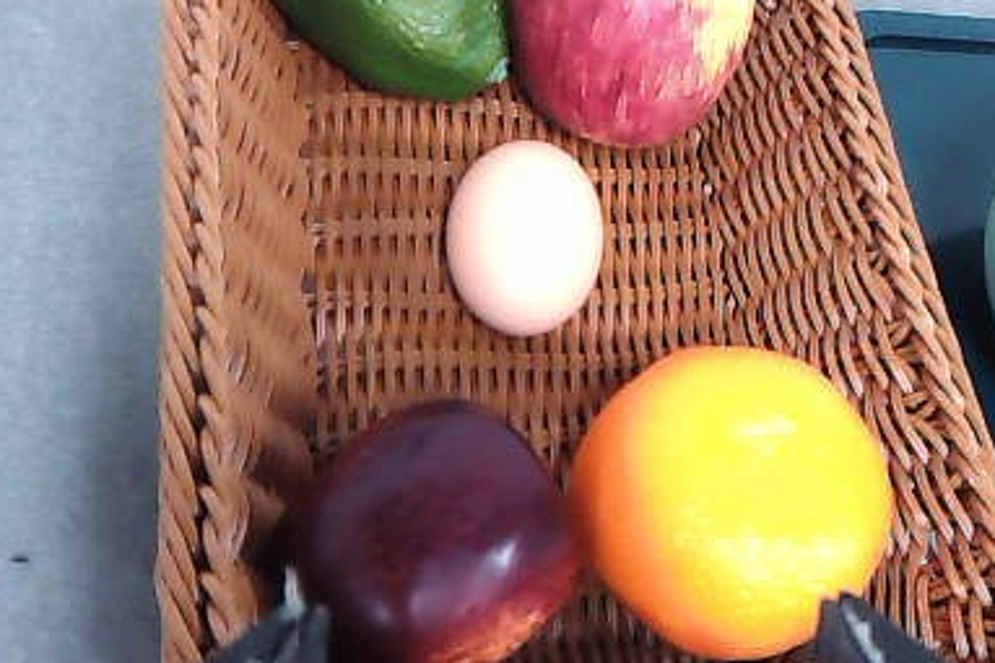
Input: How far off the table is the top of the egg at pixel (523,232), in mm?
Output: 51
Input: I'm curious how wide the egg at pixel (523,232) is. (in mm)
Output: 43
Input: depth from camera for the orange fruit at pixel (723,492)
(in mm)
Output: 266
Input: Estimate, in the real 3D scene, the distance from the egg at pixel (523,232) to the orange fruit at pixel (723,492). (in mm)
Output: 90
